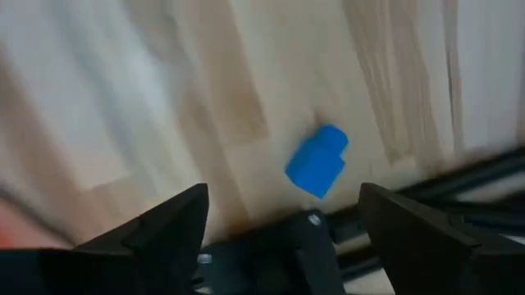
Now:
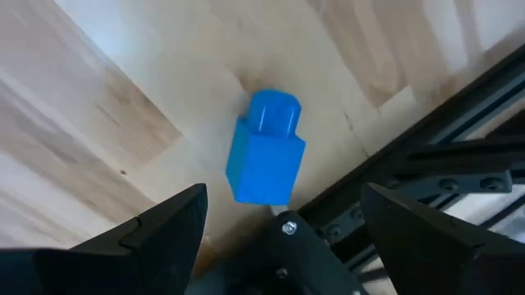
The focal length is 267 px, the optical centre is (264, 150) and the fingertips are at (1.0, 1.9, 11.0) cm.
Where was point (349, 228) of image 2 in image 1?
[354, 236]
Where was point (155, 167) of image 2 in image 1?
[244, 149]
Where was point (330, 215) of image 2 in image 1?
[345, 221]
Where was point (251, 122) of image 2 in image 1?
[316, 140]
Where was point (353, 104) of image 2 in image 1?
[376, 157]
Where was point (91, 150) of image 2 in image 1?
[215, 125]
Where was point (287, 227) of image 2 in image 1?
[312, 218]
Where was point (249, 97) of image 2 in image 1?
[318, 127]
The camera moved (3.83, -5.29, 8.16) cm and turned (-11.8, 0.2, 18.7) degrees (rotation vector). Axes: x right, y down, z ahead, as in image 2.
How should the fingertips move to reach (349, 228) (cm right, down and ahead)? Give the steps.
In image 1: (354, 236)
Lens distortion: small
With the camera's turn undone = (354, 236) rotated by (11.8, -0.2, -18.7) degrees = (363, 148)
Shift in y = 148 − 228 = -80 px
Pixels from centre = 148 − 150 = -2 px
Depth = (focal length × move down − pixels from centre × move ahead) / shift = (267 × (-5.29) − (-2) × 8.16) / (-80) = (-1412.43 − (-16.32)) / (-80) = -1396.11 / (-80) = 17.5 cm
Right of the camera = (x − centre x) × depth / focal length = (349 − 264) × 17.5 / 267 = 5.6 cm
Down from the camera = (y − centre y) × depth / focal length = (228 − 150) × 17.5 / 267 = 5.1 cm
From the fingertips = (right, down, depth) − fingertips = (5.6, 5.1, 17.5) − (1.0, 1.9, 11.0) = (4.6, 3.2, 6.5) cm
If I closed now, would that point be between the fingertips? no
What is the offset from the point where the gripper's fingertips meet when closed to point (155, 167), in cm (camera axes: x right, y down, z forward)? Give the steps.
In image 1: (244, 149)
Lens distortion: small
With the camera's turn undone = (244, 149) rotated by (11.8, -0.2, -18.7) degrees = (234, 101)
Shift in x = 234 − 155 = 79 px
Pixels from centre = 234 − 264 = -30 px
Depth = (focal length × move right − pixels from centre × move ahead) / shift = (267 × 3.83 − (-30) × 8.16) / 79 = (1022.61 − (-244.8)) / 79 = 1267.41 / 79 = 16.0 cm
Right of the camera = (x − centre x) × depth / focal length = (155 − 264) × 16.0 / 267 = -6.5 cm
Down from the camera = (y − centre y) × depth / focal length = (167 − 150) × 16.0 / 267 = 1.0 cm
From the fingertips = (right, down, depth) − fingertips = (-6.5, 1.0, 16.0) − (1.0, 1.9, 11.0) = (-7.5, -0.9, 5.0) cm
If I closed now, would that point be between the fingertips? no
